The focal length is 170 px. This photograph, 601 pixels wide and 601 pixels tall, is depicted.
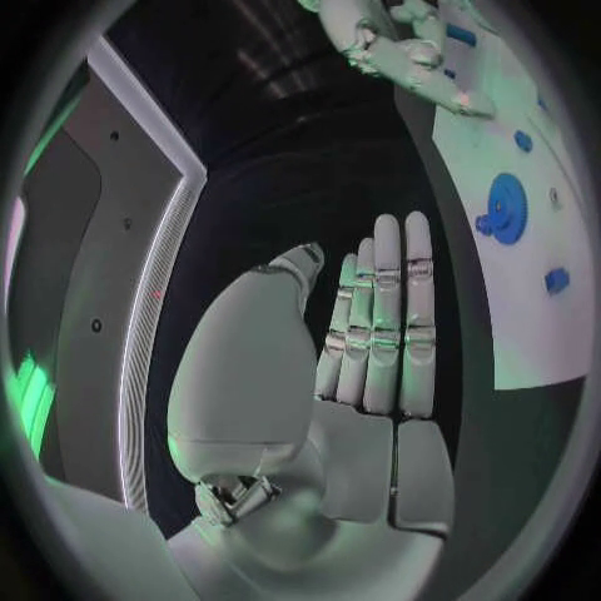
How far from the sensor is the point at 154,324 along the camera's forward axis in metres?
0.955

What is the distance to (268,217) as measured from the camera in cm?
83.8

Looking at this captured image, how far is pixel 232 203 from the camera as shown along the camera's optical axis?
1032mm

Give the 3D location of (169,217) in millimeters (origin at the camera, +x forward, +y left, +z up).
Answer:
(1145, 1176, 580)

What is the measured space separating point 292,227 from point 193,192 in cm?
130.8

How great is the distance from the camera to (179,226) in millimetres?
1202

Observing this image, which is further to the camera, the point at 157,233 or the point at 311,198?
the point at 157,233

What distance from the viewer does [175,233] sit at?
1170mm

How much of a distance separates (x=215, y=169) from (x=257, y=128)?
65.3 cm

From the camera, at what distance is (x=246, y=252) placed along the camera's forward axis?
819 mm

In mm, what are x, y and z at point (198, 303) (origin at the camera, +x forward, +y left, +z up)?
(846, 591, -17)

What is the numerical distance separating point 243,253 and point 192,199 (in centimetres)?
107.1

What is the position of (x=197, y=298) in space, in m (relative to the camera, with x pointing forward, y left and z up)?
(0.863, 0.612, 0.005)

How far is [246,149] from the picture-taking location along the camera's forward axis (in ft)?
3.866

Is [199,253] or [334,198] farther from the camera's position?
[199,253]

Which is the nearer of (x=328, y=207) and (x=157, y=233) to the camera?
(x=328, y=207)

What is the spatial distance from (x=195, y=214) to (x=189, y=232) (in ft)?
0.527

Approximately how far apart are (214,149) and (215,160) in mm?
104

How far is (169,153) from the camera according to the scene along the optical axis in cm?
107.3

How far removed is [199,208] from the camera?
1251 millimetres
